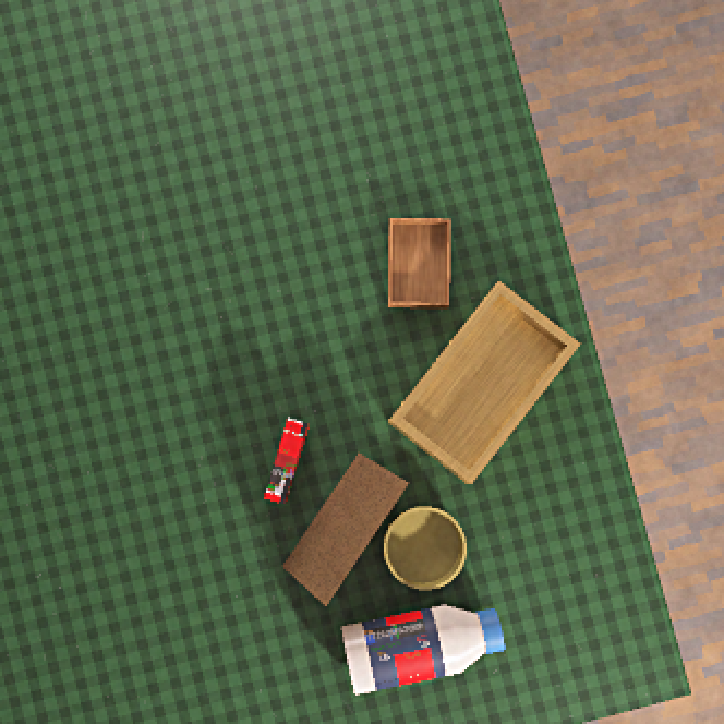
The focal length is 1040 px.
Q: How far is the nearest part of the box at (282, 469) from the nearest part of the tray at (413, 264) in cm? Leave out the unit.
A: 11
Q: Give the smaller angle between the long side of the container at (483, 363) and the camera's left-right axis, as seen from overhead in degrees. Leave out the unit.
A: 52
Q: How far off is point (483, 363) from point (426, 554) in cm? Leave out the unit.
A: 15
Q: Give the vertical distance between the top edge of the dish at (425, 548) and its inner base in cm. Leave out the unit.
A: 2
